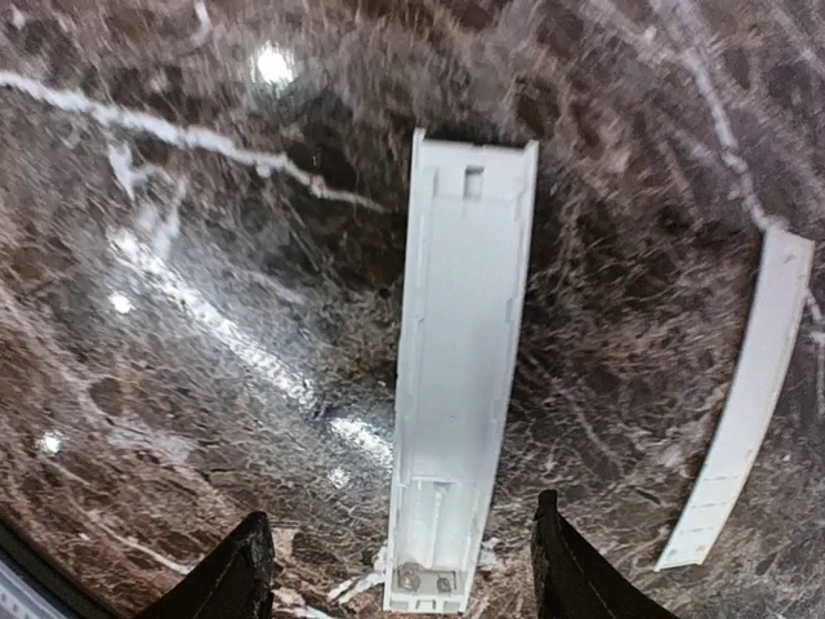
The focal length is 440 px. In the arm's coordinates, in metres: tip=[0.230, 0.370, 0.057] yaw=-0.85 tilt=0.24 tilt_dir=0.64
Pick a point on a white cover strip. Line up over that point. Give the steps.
White cover strip: at (471, 192)
Spot straight below the gripper: (400, 480)
Offset right in the picture ≈ 0.016 m
Offset up in the picture ≈ 0.076 m
Picture right, in the arm's axes = (cos(yaw), sin(yaw)) = (cos(-0.85), sin(-0.85)) = (0.660, -0.751)
Picture up, in the arm's axes = (-sin(yaw), cos(yaw)) = (0.751, 0.660)
Move = offset right × picture right + offset up × picture up = 0.016 × (0.660, -0.751) + 0.076 × (0.751, 0.660) = (0.068, 0.038) m
Target = tip + move = (0.230, 0.370) + (0.068, 0.038) = (0.298, 0.408) m
Distance to move = √(0.068² + 0.038²) = 0.078 m
Lined up already (within 0.02 m)? 0.078 ≥ 0.02, so no
